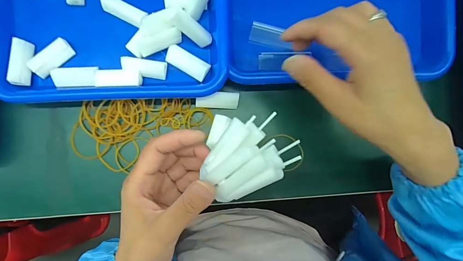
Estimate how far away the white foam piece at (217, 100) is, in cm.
30.1
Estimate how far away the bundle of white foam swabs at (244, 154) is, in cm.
20.8
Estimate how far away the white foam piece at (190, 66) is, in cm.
29.7
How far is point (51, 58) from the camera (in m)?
0.29
